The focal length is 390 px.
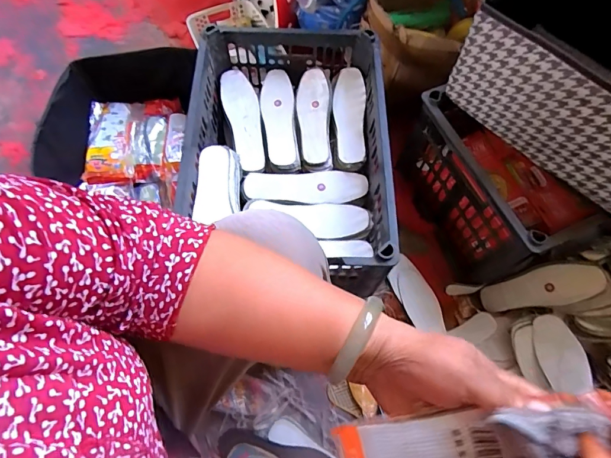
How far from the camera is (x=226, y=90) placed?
2.630ft

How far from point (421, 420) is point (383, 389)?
0.106 feet

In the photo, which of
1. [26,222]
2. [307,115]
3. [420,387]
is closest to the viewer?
[26,222]

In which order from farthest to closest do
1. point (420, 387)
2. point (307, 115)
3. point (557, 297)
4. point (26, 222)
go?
point (307, 115) > point (557, 297) > point (420, 387) > point (26, 222)

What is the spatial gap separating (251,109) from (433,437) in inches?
27.42

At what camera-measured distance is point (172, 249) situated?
295 mm

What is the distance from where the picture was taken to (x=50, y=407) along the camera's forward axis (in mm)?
206

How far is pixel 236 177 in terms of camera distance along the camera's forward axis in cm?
72.9

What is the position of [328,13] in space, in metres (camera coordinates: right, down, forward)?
(0.055, -0.511, 0.922)

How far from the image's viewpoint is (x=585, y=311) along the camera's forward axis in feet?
2.17

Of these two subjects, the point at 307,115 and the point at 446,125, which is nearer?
the point at 446,125

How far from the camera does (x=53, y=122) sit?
37.20 inches

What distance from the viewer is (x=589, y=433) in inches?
9.05

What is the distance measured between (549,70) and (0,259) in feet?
2.07

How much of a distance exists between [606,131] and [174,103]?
2.980 feet

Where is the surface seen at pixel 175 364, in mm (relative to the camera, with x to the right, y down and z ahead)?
(-131, 137, 392)

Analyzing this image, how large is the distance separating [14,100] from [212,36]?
2.341ft

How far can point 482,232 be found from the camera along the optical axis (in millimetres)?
726

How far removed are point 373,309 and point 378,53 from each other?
0.62 metres

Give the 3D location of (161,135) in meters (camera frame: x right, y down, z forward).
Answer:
(-0.351, -0.230, 0.951)

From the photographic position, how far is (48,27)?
1124 millimetres

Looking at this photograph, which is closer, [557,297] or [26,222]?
[26,222]

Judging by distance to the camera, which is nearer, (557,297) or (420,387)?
(420,387)
